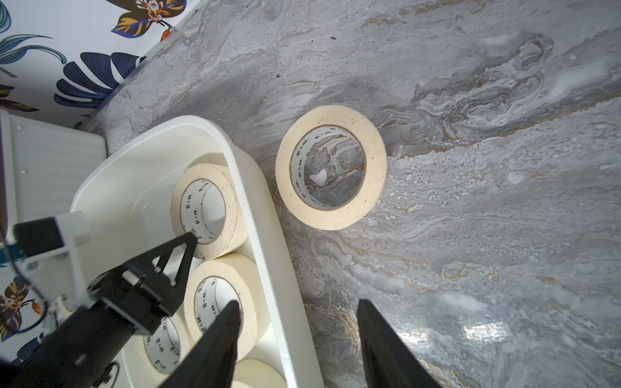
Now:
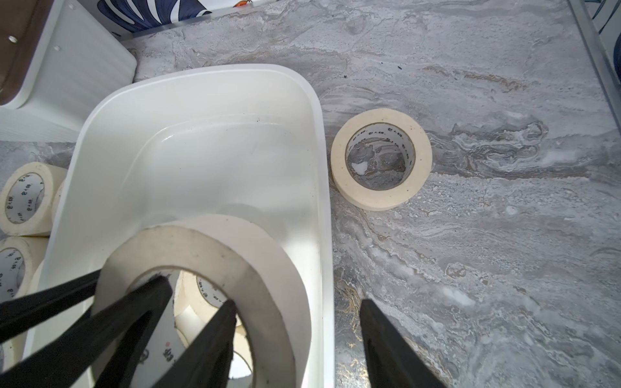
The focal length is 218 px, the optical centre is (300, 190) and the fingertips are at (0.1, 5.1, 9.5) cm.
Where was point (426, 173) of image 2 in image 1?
[381, 173]
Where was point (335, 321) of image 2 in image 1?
[334, 351]
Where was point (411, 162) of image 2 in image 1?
[365, 160]
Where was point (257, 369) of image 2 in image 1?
out of view
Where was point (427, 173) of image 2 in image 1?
[383, 171]
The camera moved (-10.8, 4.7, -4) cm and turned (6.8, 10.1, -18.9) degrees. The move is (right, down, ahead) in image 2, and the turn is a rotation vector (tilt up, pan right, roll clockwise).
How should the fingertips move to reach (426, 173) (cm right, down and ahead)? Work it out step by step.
Match in image 1: (381, 173)
Lens distortion: small
Without the rotation = (381, 173) rotated by (-6.8, -10.1, 18.9) degrees = (337, 219)
Disparity in x = 337 - 426 = -89 px
Pixels from centre = 337 - 300 = 37 px
Depth = (focal length · move right - pixels from centre · move ahead) / disparity = (218 · (-10.8) - 37 · (-4)) / (-89) = (-2354.4 - (-148)) / (-89) = -2206.4 / (-89) = 24.8 cm
Right of the camera = (x - centre x) · depth / focal length = (426 - 300) · 24.8 / 218 = 14.3 cm
Down from the camera = (y - centre y) · depth / focal length = (173 - 190) · 24.8 / 218 = -1.9 cm
Offset = (right, down, depth) - fingertips = (14.3, -1.9, 24.8) - (0.1, 5.1, 9.5) = (14.2, -7.0, 15.3) cm
Between the fingers? no
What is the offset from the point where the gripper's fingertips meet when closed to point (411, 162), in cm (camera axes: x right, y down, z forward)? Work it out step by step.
Match in image 1: (365, 160)
Lens distortion: small
Without the rotation = (365, 160) rotated by (-6.8, -10.1, 18.9) degrees = (327, 202)
Disparity in x = 327 - 411 = -84 px
Pixels from centre = 327 - 300 = 27 px
Depth = (focal length · move right - pixels from centre · move ahead) / disparity = (218 · (-10.8) - 27 · (-4)) / (-84) = (-2354.4 - (-108)) / (-84) = -2246.4 / (-84) = 26.7 cm
Right of the camera ≈ 13.6 cm
Down from the camera ≈ -3.2 cm
Offset = (right, down, depth) - fingertips = (13.6, -3.2, 26.7) - (0.1, 5.1, 9.5) = (13.5, -8.3, 17.2) cm
Between the fingers? no
